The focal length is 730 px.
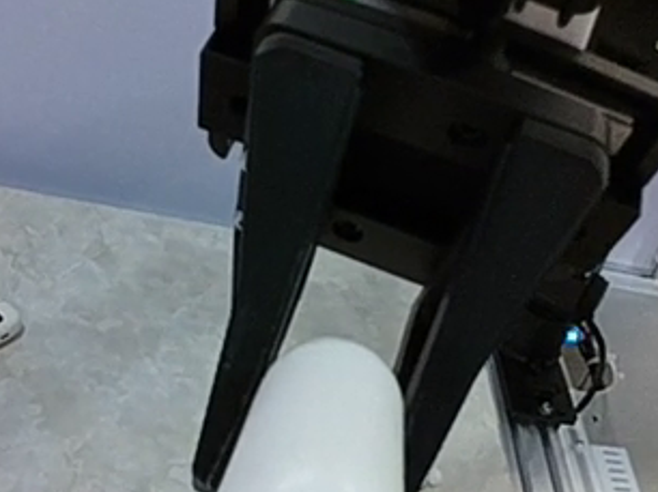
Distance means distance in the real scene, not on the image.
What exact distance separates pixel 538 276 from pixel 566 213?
0.012 metres

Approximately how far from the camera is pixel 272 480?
0.084 m

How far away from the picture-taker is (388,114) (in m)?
0.139

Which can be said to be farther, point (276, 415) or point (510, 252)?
point (510, 252)

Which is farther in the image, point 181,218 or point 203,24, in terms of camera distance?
point 181,218

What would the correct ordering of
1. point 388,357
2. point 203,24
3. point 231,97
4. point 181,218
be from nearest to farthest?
point 231,97, point 388,357, point 203,24, point 181,218

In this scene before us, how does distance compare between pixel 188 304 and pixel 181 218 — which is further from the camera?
pixel 181 218

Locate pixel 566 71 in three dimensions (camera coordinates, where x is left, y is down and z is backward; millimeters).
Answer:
(-49, -35, -143)

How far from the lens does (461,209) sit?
16.8cm

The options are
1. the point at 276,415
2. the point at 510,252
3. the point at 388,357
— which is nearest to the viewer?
the point at 276,415

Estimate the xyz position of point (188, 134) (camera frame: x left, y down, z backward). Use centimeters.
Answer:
(16.2, -12.9, -82.6)

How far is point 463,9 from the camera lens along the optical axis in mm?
145

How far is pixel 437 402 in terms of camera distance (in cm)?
12.8

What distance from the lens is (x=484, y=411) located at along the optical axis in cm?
65.0

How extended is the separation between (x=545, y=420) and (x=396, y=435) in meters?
0.584

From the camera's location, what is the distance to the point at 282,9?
0.133 meters

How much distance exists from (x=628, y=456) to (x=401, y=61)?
2.007ft

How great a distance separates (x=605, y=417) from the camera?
672 millimetres

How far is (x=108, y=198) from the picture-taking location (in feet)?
2.862

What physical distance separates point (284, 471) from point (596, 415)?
66.0 cm

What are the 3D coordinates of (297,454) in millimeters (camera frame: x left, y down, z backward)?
(4, 26, -87)
